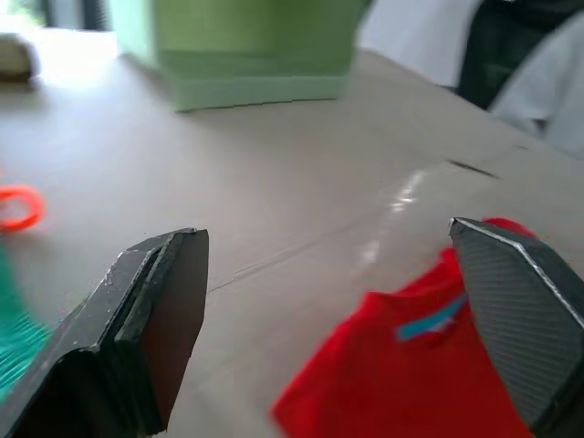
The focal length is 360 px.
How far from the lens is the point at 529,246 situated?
0.234ft

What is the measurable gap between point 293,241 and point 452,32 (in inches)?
33.06

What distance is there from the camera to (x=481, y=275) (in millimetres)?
85

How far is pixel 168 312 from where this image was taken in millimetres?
67

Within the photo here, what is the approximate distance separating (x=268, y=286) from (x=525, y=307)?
0.129 metres

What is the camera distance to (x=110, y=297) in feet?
0.202

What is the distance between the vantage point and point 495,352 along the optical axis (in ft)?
0.254

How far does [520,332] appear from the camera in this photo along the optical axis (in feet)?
0.229

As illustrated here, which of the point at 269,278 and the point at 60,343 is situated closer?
the point at 60,343

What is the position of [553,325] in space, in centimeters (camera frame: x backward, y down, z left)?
(-6.2, 1.9, -4.5)

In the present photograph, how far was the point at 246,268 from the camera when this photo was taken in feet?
0.614

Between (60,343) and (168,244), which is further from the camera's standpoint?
(168,244)

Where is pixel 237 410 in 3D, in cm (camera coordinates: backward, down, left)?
(-12.5, 6.8, 1.9)

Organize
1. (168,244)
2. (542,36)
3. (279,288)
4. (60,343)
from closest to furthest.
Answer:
(60,343)
(168,244)
(279,288)
(542,36)

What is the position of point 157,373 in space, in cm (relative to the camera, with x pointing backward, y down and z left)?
(-6.2, 2.7, 2.3)

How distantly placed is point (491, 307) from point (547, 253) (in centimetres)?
1.8

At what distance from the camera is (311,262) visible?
20.5 cm

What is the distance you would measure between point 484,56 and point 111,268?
0.966 metres

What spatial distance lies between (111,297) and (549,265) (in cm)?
8.0

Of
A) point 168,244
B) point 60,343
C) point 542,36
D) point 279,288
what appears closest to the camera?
point 60,343

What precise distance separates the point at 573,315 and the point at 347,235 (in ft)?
0.560

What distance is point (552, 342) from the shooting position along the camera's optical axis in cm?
6.1

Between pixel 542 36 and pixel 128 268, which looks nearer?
pixel 128 268
